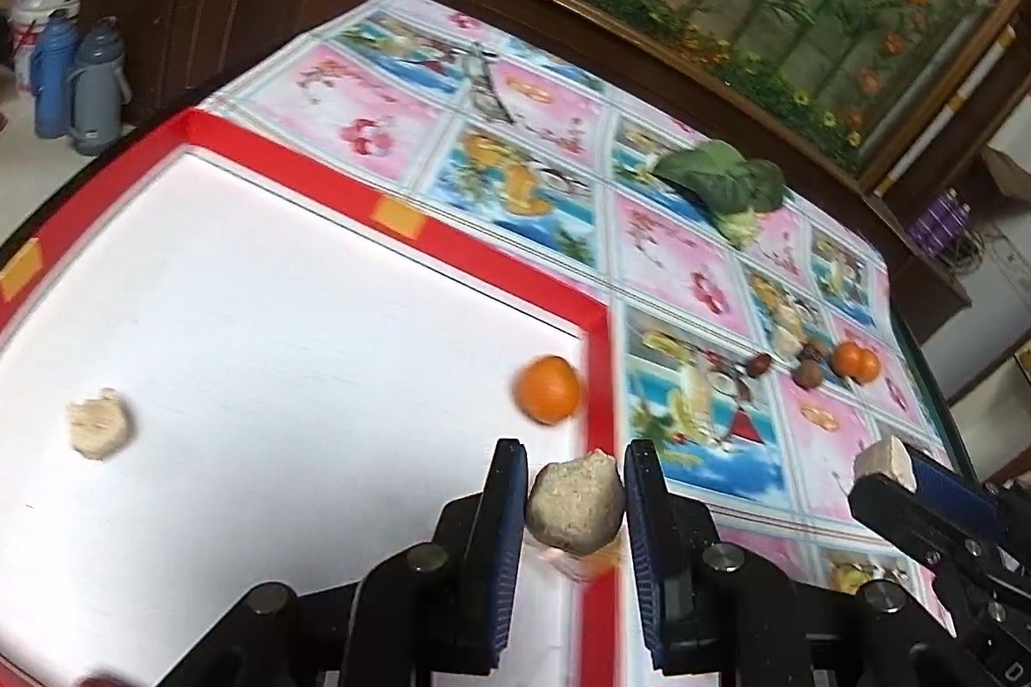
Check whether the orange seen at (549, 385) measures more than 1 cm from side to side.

Yes

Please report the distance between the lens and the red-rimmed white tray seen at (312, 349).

19.5 cm

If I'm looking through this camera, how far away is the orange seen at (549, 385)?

22.7 cm

